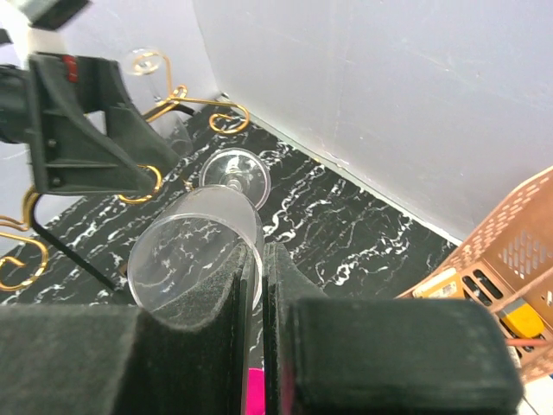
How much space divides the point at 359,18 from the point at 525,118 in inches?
10.68

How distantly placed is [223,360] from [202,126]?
85.2 centimetres

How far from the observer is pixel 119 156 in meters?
0.265

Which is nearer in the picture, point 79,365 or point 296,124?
point 79,365

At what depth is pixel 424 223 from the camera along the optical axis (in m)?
0.650

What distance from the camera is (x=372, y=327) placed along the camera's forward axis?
3.2 cm

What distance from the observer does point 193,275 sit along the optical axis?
17.4 centimetres

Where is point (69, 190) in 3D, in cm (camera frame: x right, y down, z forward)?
(-16.5, -1.6, 26.8)

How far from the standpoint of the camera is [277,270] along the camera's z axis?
10.6 cm

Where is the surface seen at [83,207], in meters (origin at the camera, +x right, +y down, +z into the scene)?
(-0.436, -0.006, 0.758)

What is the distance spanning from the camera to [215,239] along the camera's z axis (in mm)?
186

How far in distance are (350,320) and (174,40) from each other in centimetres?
87.6

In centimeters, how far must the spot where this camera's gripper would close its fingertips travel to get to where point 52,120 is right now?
20.4

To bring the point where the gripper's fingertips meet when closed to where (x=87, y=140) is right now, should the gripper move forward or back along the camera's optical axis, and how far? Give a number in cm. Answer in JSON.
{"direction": "forward", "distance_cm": 10.8}

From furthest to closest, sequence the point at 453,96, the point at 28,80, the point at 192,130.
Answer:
the point at 192,130, the point at 453,96, the point at 28,80

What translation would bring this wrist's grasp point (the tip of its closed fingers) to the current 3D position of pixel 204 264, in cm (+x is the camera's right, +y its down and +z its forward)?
(-3.0, 1.1, 3.0)

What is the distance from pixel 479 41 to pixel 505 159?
171 mm

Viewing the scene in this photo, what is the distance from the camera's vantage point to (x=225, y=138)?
32.73 inches

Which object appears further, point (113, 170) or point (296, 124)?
point (296, 124)

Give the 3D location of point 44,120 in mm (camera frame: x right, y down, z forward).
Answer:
(-169, -65, 244)

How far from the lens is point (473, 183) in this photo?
1.793ft

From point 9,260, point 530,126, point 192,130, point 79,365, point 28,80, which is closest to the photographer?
point 79,365

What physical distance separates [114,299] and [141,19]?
56.2cm

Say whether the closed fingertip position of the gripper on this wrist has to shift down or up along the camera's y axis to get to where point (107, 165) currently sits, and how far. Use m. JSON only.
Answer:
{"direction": "up", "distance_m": 0.052}

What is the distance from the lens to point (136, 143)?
1.142 feet

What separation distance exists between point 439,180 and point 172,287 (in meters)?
0.550
